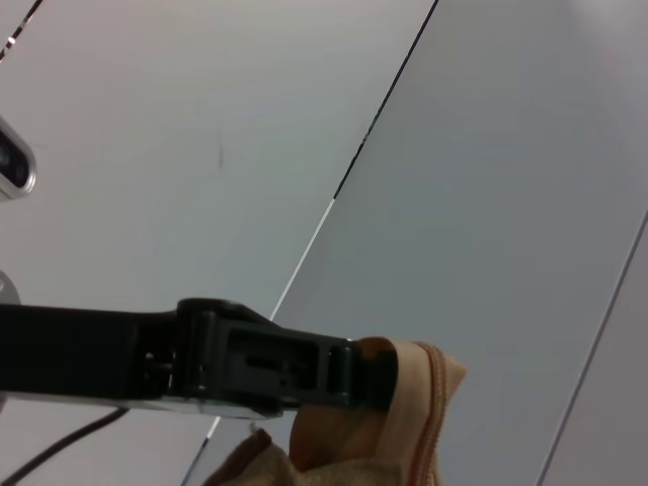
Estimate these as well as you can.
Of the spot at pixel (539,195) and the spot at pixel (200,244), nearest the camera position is the spot at pixel (539,195).
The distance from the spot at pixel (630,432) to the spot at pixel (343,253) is 376 mm.
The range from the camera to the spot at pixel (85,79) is 625 mm.
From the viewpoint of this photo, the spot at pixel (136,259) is 670 mm away.
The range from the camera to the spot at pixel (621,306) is 490 mm.
